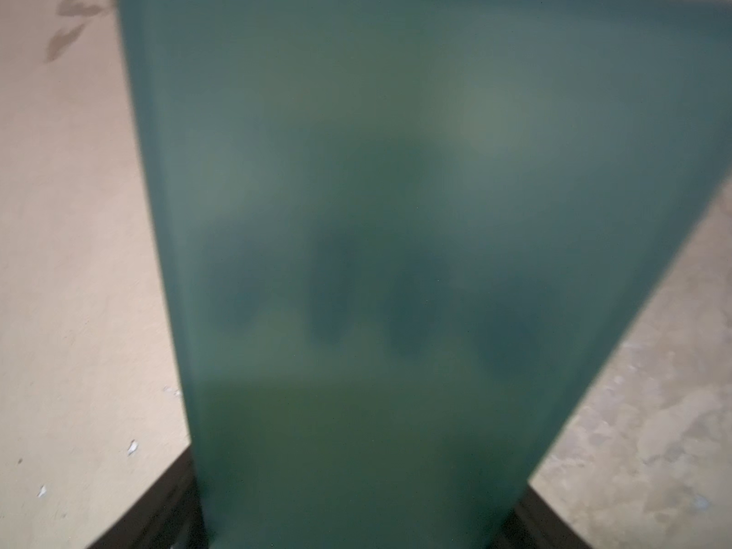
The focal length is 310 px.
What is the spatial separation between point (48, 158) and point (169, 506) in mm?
255

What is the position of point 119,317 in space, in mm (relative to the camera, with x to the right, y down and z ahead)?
(-170, 28, 198)

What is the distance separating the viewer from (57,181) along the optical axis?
0.644 feet

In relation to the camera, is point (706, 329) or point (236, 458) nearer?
point (236, 458)

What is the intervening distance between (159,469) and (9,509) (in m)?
0.126

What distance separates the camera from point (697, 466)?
19.2cm

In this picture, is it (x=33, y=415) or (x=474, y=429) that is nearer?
(x=474, y=429)

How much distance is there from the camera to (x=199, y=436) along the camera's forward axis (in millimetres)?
59

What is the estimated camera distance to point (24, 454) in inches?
8.05

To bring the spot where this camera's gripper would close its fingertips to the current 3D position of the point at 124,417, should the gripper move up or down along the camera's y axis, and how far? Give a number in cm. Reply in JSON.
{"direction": "down", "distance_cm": 4.2}

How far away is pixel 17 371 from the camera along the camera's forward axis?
0.664 feet

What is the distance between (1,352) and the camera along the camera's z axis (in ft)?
0.665

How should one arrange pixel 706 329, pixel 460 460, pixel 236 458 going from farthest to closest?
pixel 706 329
pixel 460 460
pixel 236 458

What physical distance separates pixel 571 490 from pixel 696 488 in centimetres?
6.6

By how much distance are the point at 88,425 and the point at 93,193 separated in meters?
0.151

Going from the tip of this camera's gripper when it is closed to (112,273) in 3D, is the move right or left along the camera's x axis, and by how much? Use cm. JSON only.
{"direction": "left", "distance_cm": 16.7}

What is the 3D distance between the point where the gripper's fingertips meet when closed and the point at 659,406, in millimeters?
200

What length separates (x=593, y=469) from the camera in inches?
7.60

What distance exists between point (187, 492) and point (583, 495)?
0.223 metres

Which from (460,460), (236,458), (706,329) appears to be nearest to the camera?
(236,458)

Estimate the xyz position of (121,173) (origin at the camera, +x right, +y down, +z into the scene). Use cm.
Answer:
(-16.5, -6.4, 19.4)

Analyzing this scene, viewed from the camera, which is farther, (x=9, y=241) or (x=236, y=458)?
(x=9, y=241)

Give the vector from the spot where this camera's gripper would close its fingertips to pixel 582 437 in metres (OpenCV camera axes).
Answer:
(0.133, 0.039, 0.097)

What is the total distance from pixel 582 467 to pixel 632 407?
43 millimetres

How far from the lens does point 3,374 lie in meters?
0.203

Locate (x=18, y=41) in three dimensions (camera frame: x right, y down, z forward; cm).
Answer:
(-24.3, -15.2, 19.4)

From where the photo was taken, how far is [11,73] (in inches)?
7.67
